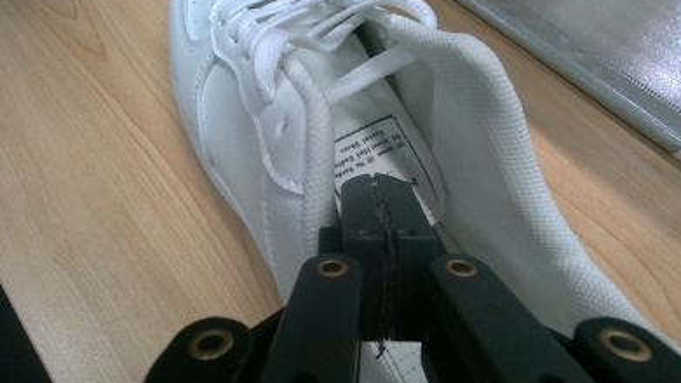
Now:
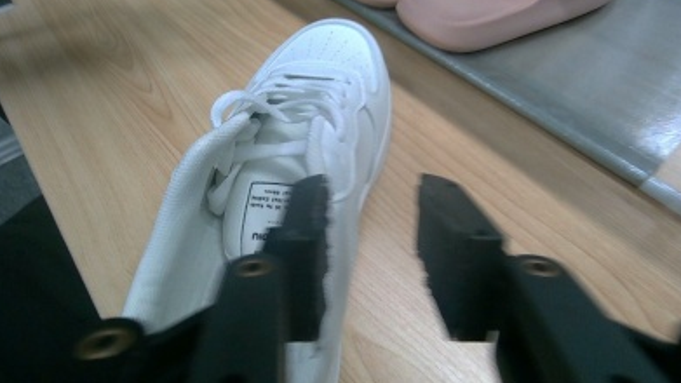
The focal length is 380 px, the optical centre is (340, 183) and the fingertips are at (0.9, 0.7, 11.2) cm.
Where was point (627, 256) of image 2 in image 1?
[655, 237]
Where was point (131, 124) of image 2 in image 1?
[50, 61]
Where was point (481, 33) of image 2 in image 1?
out of view
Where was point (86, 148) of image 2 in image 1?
out of view
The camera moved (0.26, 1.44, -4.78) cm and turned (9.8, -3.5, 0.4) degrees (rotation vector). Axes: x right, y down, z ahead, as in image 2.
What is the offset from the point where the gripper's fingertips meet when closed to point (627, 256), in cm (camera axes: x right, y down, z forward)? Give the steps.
Match in image 1: (655, 237)
Lens distortion: small
Without the rotation = (655, 237) rotated by (-9.8, 3.5, -0.4) degrees = (711, 308)
Disparity in x = 711 - 627 = 84 px
Pixels from centre = 711 - 340 = 371 px
Depth = (focal length × move right - pixels from centre × move ahead) / disparity = (380 × 0.26 - 371 × (-4.78)) / 84 = (98.8 - (-1773.38)) / 84 = 1872.18 / 84 = 22.3 cm
Right of the camera ≈ 17.1 cm
Down from the camera ≈ 4.3 cm
Offset = (right, down, depth) - fingertips = (17.1, 4.3, 22.3) - (0.9, 0.7, 11.2) = (16.2, 3.6, 11.1) cm
Between the fingers? no
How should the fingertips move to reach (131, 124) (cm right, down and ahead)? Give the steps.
Match in image 1: (50, 61)
Lens distortion: small
Without the rotation = (50, 61) rotated by (-9.8, 3.5, -0.4) degrees = (94, 135)
Disparity in x = 94 - 131 = -37 px
Pixels from centre = 94 - 340 = -246 px
Depth = (focal length × move right - pixels from centre × move ahead) / disparity = (380 × 0.26 - (-246) × (-4.78)) / (-37) = (98.8 - 1175.88) / (-37) = -1077.08 / (-37) = 29.1 cm
Right of the camera ≈ -16.1 cm
Down from the camera ≈ -4.6 cm
Offset = (right, down, depth) - fingertips = (-16.1, -4.6, 29.1) - (0.9, 0.7, 11.2) = (-17.0, -5.3, 17.9) cm
Between the fingers? no
